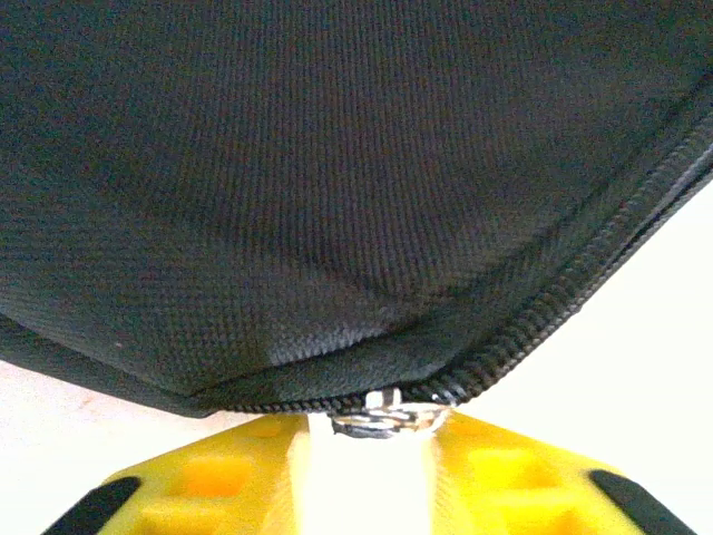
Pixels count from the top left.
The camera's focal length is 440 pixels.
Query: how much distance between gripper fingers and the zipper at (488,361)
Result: Around 3.6 cm
